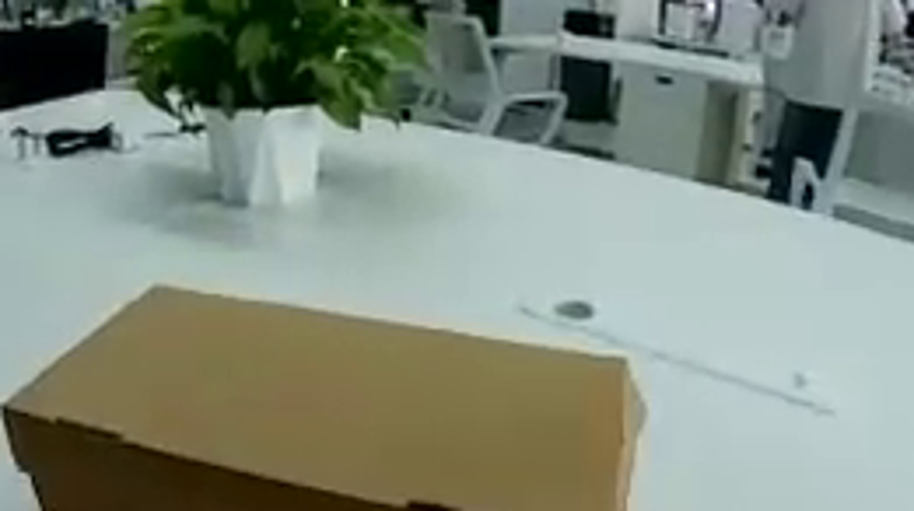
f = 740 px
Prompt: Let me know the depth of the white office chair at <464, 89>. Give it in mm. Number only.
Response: 3255

